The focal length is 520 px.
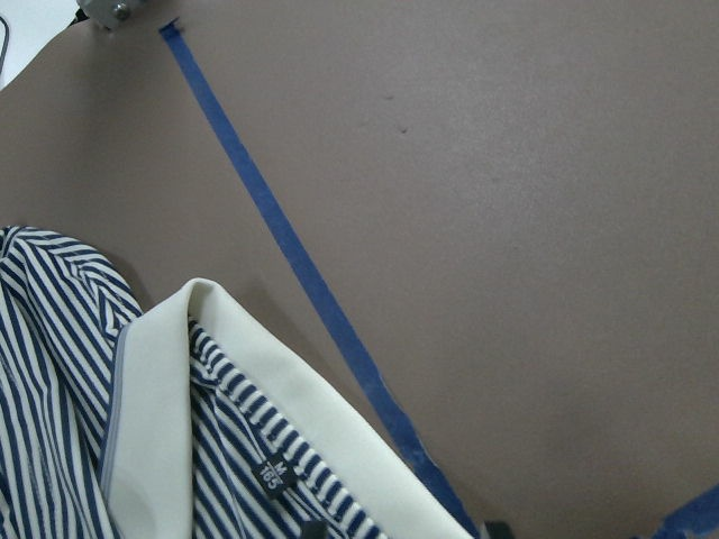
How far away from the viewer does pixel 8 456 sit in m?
0.24

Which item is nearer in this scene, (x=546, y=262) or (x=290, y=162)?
(x=546, y=262)

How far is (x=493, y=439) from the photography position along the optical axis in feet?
0.62

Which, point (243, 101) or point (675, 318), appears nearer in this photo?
point (675, 318)

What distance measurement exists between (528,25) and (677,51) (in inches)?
2.55

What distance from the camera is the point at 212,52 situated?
301mm

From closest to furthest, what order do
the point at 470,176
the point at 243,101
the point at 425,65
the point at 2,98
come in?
1. the point at 470,176
2. the point at 425,65
3. the point at 243,101
4. the point at 2,98

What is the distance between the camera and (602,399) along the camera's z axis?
0.603 feet

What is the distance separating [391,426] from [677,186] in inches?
5.69

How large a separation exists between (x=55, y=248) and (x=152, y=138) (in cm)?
7.9

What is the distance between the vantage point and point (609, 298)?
0.19 metres

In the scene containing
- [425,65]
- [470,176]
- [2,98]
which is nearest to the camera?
[470,176]

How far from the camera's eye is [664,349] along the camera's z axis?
18.3cm

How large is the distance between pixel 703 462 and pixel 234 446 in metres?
0.17

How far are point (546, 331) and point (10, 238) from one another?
0.28m

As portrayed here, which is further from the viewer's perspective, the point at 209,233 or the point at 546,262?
the point at 209,233

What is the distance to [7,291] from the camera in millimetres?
272

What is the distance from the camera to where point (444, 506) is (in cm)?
18.9

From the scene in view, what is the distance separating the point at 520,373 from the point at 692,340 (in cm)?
5.9

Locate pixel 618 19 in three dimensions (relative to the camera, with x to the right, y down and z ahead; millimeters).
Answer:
(115, -111, 230)

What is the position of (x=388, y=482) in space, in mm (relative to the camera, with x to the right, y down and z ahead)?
(10, 77, 186)

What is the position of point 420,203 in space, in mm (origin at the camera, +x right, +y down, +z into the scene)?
(26, -28, 230)

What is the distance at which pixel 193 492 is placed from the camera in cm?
21.5
